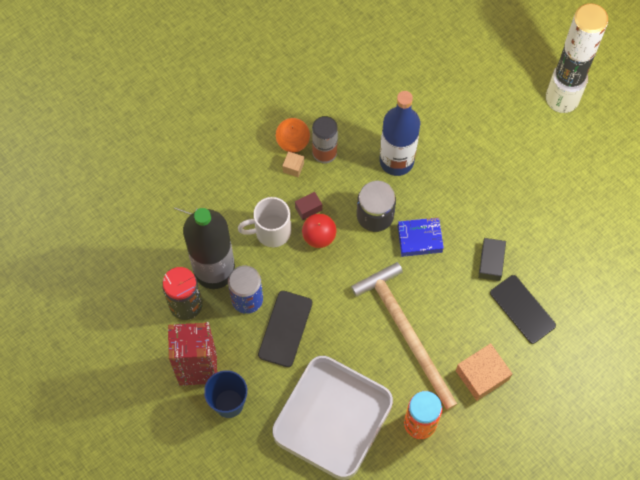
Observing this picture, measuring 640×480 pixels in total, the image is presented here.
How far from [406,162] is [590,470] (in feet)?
2.411

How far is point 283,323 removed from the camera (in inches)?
110.38

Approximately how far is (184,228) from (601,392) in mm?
907

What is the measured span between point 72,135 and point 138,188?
19.5cm

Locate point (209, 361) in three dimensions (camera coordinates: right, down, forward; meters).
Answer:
(-0.212, 0.233, 2.608)

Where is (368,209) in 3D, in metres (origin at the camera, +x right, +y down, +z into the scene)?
(0.099, -0.063, 2.788)

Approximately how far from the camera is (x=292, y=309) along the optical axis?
110.80 inches

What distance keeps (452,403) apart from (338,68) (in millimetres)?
798

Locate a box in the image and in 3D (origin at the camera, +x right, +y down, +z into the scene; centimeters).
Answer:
(192, 353), at (-24.1, 21.5, 257.5)

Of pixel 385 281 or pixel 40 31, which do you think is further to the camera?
pixel 40 31

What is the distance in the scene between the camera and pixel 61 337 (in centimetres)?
280.2

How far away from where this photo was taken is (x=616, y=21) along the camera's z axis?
120.46 inches

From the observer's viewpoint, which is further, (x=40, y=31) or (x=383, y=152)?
(x=40, y=31)

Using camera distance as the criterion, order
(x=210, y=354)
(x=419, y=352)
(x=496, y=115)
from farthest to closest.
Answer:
(x=496, y=115), (x=419, y=352), (x=210, y=354)

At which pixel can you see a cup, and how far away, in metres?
(226, 393), 2.756 metres

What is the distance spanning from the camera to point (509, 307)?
9.237ft

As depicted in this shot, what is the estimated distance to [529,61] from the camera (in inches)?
119.07

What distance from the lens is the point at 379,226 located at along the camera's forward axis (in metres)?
2.848

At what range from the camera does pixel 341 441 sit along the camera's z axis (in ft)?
8.933
